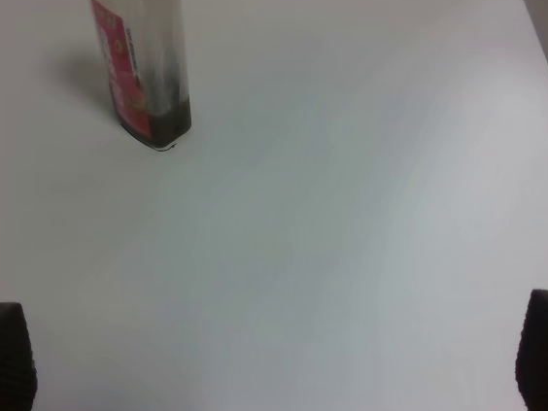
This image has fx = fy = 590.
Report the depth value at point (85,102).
47.7 cm.

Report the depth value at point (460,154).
49.4 cm.

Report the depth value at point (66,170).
43.4 cm.

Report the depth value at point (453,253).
43.2 cm.

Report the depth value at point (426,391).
36.6 cm.

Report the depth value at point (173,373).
35.4 cm.

